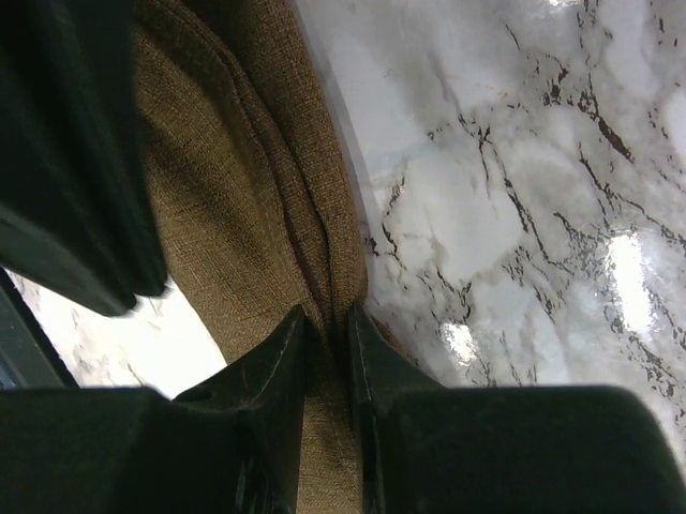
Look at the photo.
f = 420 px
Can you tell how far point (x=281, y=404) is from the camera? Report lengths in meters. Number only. 0.096
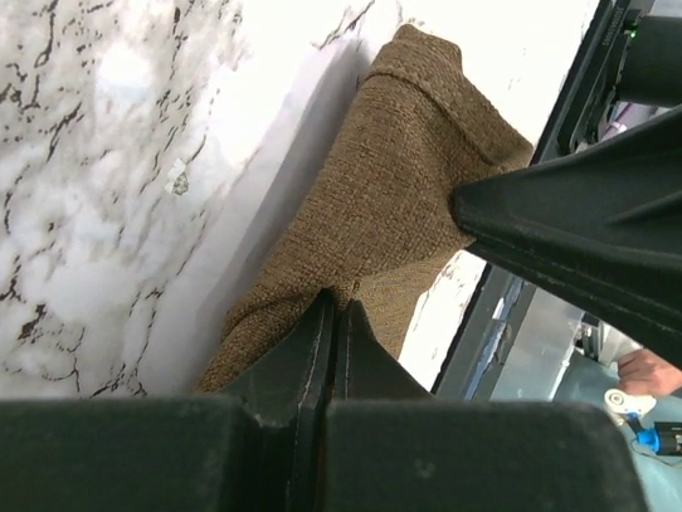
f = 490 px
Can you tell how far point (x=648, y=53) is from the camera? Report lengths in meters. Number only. 0.332
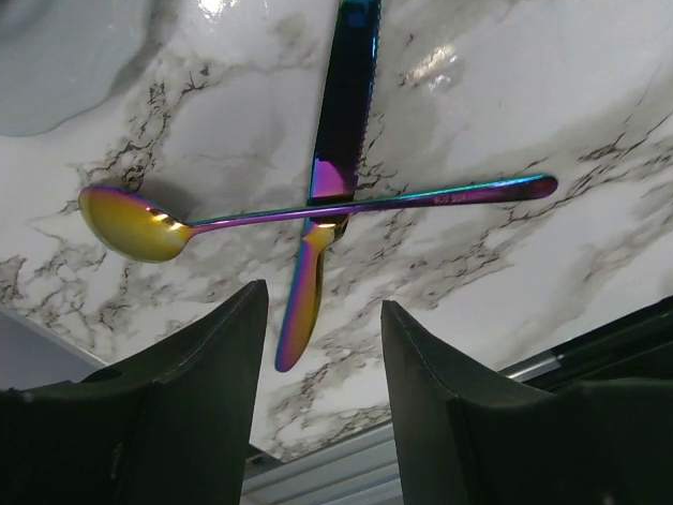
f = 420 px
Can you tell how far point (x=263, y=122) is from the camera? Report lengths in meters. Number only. 0.165
